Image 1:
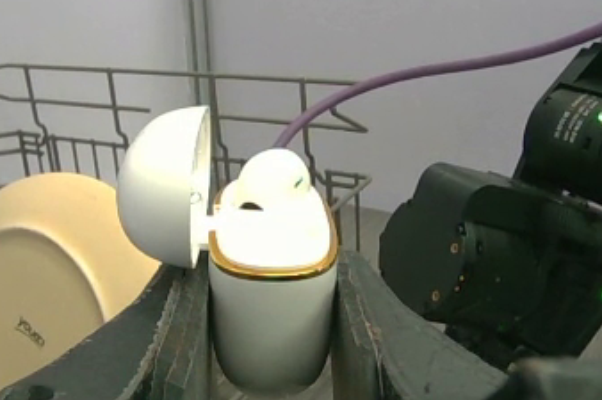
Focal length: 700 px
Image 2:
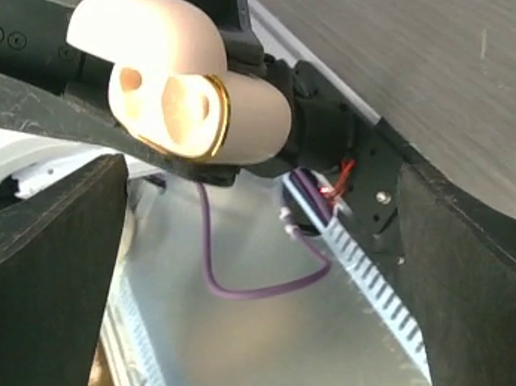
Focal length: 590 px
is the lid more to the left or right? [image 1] Left
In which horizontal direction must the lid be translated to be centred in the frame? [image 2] Right
